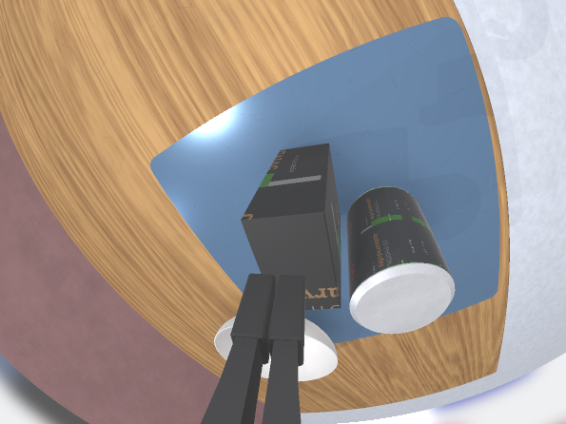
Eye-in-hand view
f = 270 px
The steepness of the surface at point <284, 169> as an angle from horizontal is 90°.
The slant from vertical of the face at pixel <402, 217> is 0°.
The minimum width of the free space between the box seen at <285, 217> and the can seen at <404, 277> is 6 millimetres.
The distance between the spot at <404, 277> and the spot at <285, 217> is 79 millimetres.
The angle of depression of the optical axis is 56°.
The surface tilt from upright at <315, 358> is 39°.
